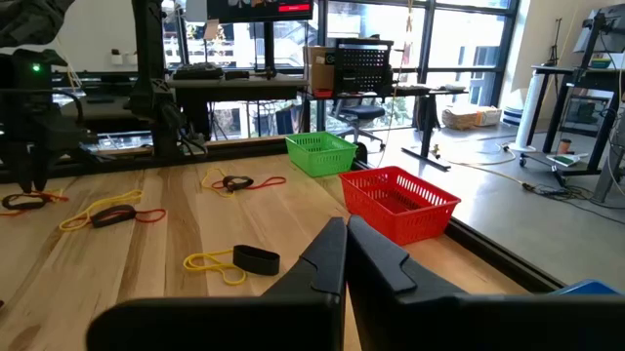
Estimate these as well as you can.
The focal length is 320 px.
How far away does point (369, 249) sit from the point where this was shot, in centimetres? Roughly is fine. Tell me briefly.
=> 8cm or so.
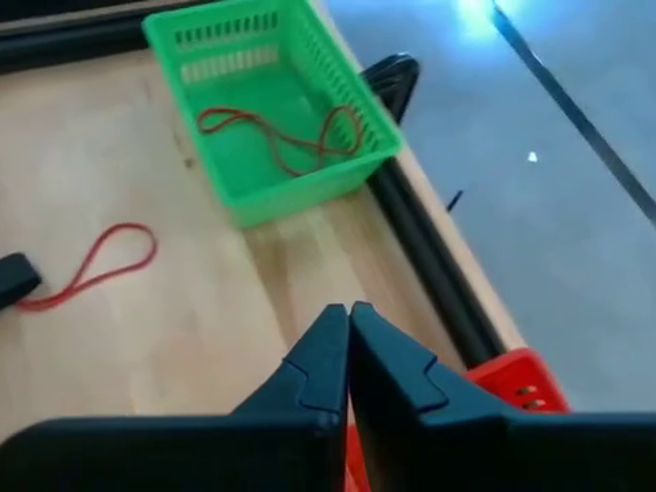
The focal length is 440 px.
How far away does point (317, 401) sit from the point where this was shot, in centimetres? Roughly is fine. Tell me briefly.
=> 6cm or so.
